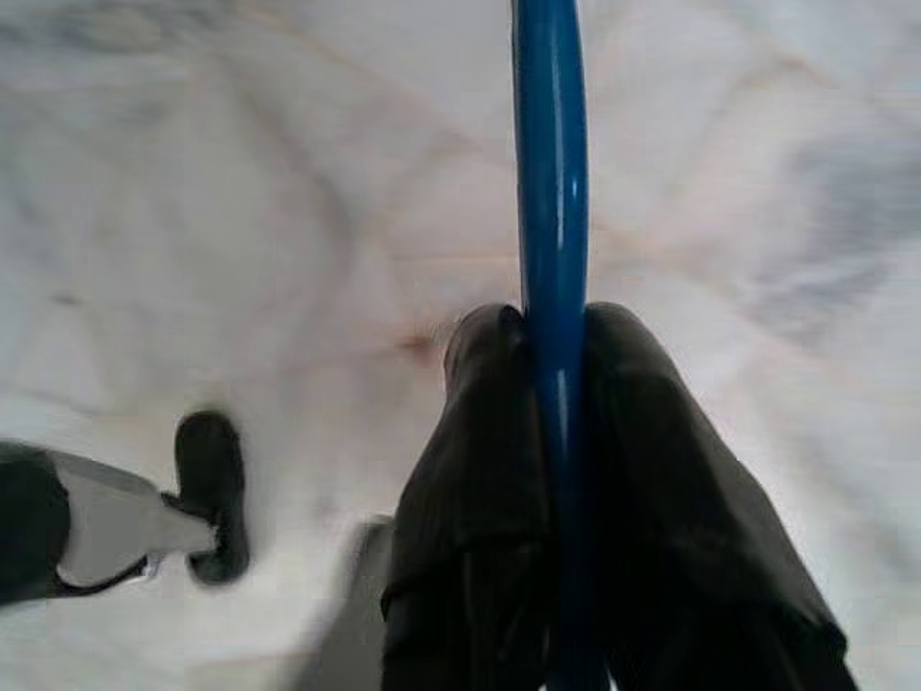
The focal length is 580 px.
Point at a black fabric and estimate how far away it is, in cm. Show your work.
Location: (33, 497)
Endpoints: (35, 449), (35, 598)
Apparent size = 598 − 449 = 149 px
Physical size ≈ 8.7 cm
Distance from the camera = focal length × physical size ÷ apparent size = 580 × 8.7 ÷ 149 = 33.9 cm
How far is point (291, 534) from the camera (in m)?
0.650
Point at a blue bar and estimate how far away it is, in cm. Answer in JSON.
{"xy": [544, 25], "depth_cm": 7.8}
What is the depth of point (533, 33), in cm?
7.9
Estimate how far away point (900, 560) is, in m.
0.597
